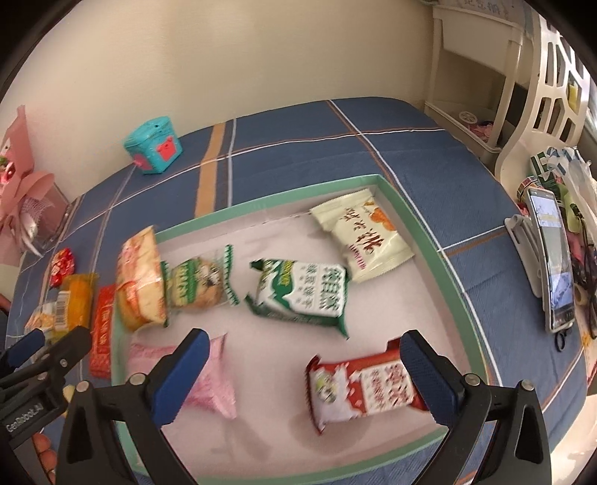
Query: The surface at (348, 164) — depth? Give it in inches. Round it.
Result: 10 inches
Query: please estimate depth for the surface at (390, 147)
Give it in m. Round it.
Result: 0.29 metres
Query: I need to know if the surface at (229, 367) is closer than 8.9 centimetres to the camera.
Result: Nope
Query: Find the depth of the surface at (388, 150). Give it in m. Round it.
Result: 0.28 metres
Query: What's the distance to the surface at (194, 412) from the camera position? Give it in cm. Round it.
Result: 14 centimetres
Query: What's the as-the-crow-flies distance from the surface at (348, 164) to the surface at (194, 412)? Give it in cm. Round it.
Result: 31 centimetres
